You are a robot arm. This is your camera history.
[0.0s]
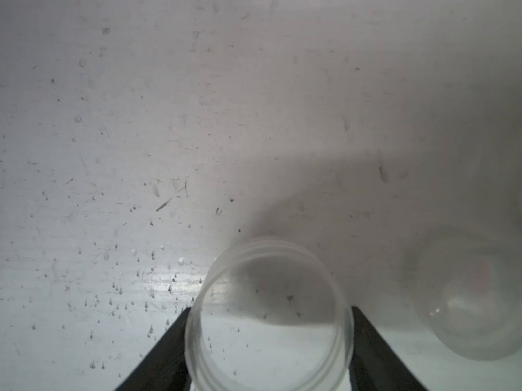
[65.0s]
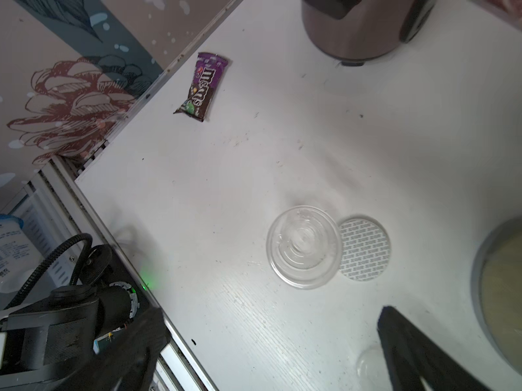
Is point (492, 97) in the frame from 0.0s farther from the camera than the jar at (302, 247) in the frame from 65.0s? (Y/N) N
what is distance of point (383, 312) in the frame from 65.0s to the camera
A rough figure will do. approximately 9 centimetres
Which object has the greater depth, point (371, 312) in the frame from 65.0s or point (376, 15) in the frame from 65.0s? point (371, 312) in the frame from 65.0s
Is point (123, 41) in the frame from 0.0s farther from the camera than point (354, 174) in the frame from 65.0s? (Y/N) N
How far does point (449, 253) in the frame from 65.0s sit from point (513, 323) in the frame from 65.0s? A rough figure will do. approximately 9 centimetres
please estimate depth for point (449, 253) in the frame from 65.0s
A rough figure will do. approximately 30 centimetres
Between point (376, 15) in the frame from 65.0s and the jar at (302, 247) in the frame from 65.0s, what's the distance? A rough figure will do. approximately 31 centimetres
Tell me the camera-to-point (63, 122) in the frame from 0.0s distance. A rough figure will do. approximately 13 centimetres
